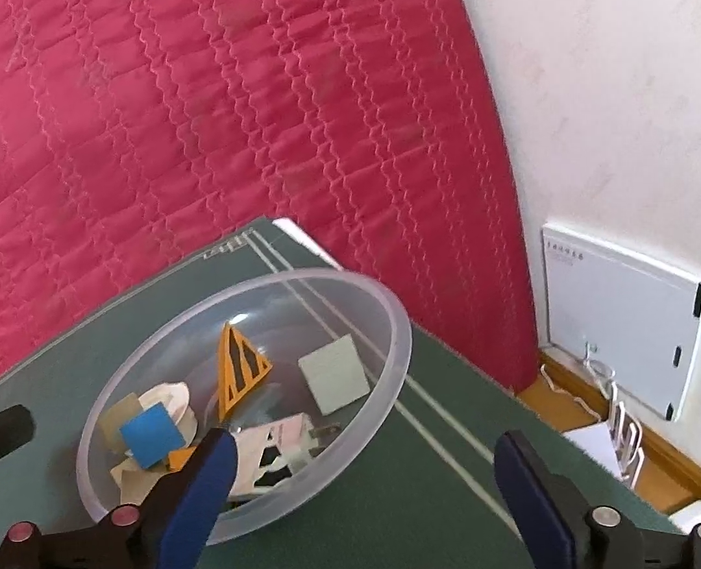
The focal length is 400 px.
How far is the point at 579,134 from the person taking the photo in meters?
0.60

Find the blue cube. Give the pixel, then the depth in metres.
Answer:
[152, 429], 0.184 metres

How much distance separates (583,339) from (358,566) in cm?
85.4

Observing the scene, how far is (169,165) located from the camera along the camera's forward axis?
22.24 inches

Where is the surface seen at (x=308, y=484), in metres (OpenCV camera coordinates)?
(-0.016, 0.075, 0.137)

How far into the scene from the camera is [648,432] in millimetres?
659

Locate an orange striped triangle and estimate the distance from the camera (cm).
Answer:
(239,370), 22.3 cm

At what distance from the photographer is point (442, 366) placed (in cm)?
22.0

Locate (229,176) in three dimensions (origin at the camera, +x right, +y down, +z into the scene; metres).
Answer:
(-0.193, -0.176, 0.605)

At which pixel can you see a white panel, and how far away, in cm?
(619, 325), 67.2 cm

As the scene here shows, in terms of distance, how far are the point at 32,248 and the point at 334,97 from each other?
1.846ft

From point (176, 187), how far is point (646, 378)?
93.7cm

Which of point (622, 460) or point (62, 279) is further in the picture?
point (622, 460)

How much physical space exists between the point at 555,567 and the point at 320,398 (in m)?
0.16

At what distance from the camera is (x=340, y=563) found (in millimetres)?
135

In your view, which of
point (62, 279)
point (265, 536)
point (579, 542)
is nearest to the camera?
point (579, 542)

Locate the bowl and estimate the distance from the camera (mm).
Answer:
(400,341), 198 mm

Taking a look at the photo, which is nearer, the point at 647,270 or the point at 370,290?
the point at 370,290

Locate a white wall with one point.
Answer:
(687,82)

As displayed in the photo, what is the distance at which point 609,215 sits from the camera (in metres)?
0.62

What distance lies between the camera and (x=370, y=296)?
0.25 m

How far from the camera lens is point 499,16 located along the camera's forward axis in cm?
60.7
